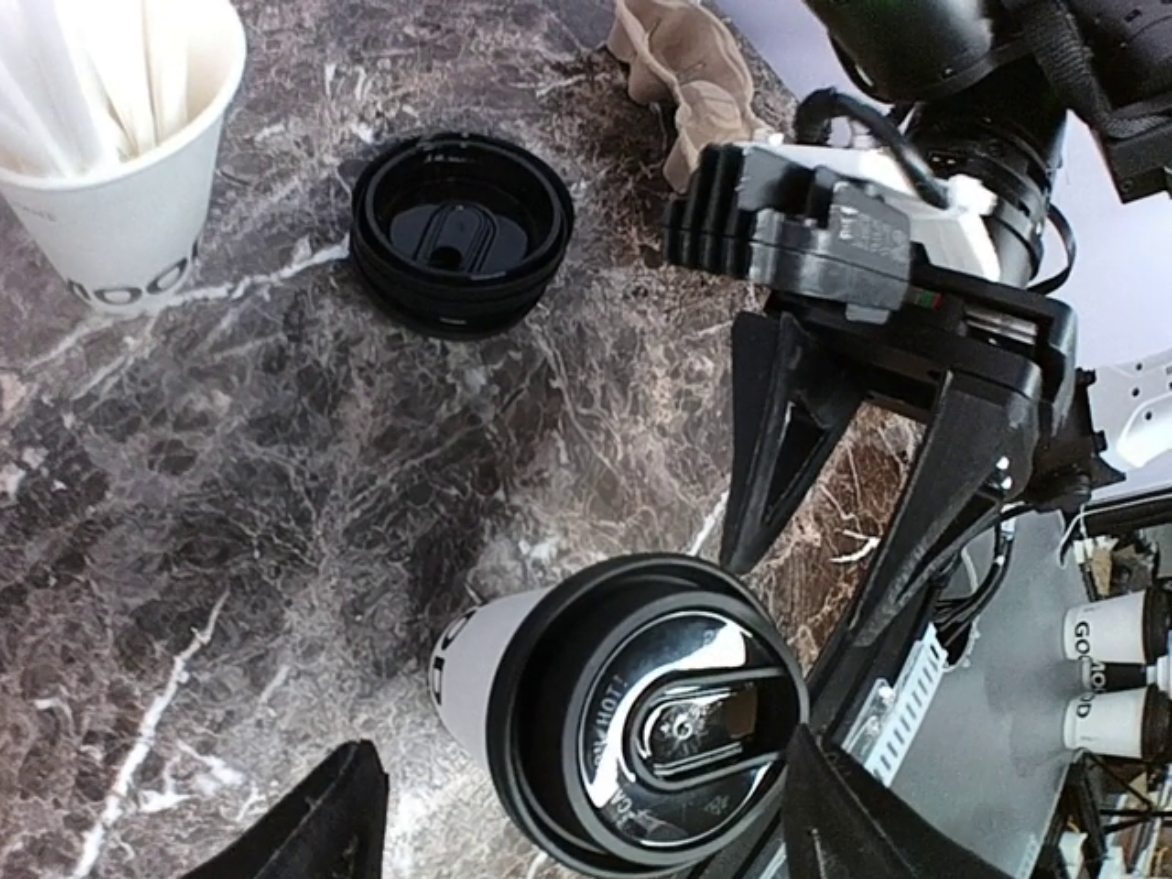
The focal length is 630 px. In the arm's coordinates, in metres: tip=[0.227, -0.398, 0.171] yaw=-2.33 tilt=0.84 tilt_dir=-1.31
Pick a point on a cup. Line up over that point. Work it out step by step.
Cup: at (629, 700)
Where the gripper would land: (478, 728)
Error right in the picture ≈ 0.031 m
Error up in the picture ≈ 0.006 m
Picture right, in the arm's axes = (cos(yaw), sin(yaw)) = (cos(-2.33), sin(-2.33)) = (-0.688, -0.725)
Picture up, in the arm's axes = (-sin(yaw), cos(yaw)) = (0.725, -0.688)
Move = error right × picture right + error up × picture up = 0.031 × (-0.688, -0.725) + 0.006 × (0.725, -0.688) = (-0.017, -0.027) m
Goal = tip + move = (0.227, -0.398) + (-0.017, -0.027) = (0.210, -0.425) m
Length of the move = √((-0.017)² + (-0.027)²) = 0.032 m
Lined up to begin with (within 0.02 m)? 0.032 ≥ 0.02, so no
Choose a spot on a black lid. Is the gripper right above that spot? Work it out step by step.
Black lid: at (462, 229)
Where the gripper would land: (478, 728)
Error right in the picture ≈ 0.016 m (as if seen from straight overhead; perspective puts the point's pixel left of the landing spot)
Error up in the picture ≈ 0.178 m
Picture right, in the arm's axes = (cos(yaw), sin(yaw)) = (cos(-2.33), sin(-2.33)) = (-0.688, -0.725)
Picture up, in the arm's axes = (-sin(yaw), cos(yaw)) = (0.725, -0.688)
Move = error right × picture right + error up × picture up = 0.016 × (-0.688, -0.725) + 0.178 × (0.725, -0.688) = (0.118, -0.134) m
Goal = tip + move = (0.227, -0.398) + (0.118, -0.134) = (0.345, -0.532) m
Length of the move = √(0.118² + (-0.134)²) = 0.179 m
Lined up (within 0.02 m)? 0.179 ≥ 0.02, so no
